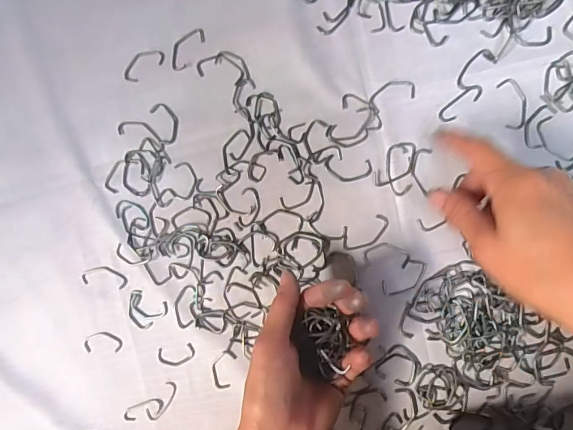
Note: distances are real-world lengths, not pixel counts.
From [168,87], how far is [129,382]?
0.846 feet

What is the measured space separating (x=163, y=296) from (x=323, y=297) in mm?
152

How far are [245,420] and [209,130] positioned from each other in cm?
22.1

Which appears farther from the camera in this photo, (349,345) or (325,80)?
(325,80)

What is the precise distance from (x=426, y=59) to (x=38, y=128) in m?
0.33

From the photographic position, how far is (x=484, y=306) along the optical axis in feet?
1.05

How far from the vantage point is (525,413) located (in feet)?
1.06

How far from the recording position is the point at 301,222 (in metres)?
0.34

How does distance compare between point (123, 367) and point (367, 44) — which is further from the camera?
point (123, 367)

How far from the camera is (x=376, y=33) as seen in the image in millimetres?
329

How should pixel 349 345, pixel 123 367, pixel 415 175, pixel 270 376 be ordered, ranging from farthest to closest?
1. pixel 123 367
2. pixel 415 175
3. pixel 349 345
4. pixel 270 376

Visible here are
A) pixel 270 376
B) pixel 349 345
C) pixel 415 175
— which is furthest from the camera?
pixel 415 175

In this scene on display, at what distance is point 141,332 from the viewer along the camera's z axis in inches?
14.25

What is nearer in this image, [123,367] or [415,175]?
[415,175]

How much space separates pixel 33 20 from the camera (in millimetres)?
354

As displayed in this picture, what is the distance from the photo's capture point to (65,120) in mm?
359

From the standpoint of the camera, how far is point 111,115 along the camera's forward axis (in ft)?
1.16

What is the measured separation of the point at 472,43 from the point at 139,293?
1.118 ft

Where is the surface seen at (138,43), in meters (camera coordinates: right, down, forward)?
(-0.124, -0.144, 0.348)

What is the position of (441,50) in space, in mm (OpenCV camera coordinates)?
(121, -128, 324)

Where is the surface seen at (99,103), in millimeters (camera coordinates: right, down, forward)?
(-160, -96, 355)

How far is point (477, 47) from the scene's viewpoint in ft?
1.05

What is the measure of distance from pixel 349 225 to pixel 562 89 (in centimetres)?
19.0
